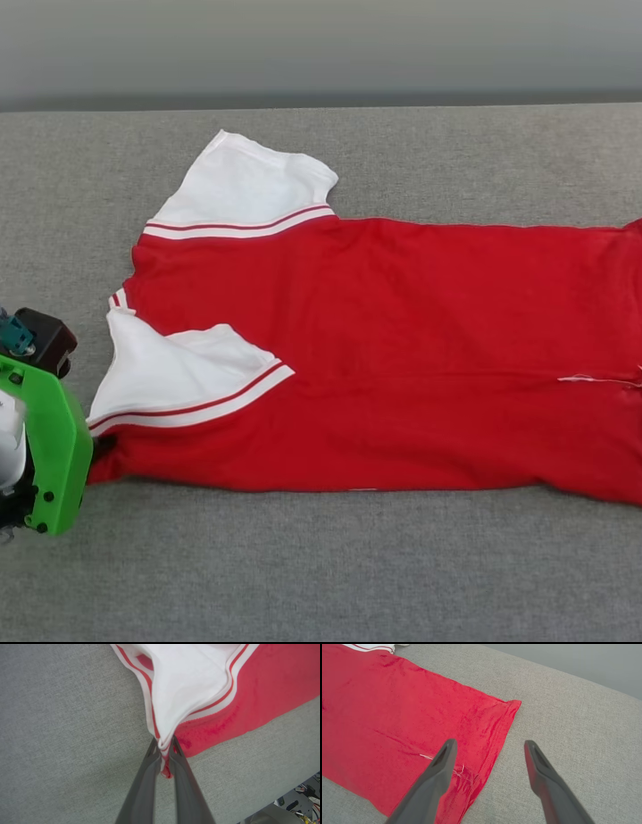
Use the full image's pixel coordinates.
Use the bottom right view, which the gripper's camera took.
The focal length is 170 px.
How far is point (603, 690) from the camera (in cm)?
35.9
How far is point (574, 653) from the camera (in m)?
0.478
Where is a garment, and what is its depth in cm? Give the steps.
Pixel: (384, 708)
Edge pixels: (336, 783), (411, 662)
Size in the image = sqrt((411 - 336)^2 + (783 - 662)^2) = 142 px
Real size ≈ 22.7 cm
Depth = focal length * real size / size in the image = 170 * 22.7 / 142 = 27.2 cm
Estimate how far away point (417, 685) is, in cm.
29.9
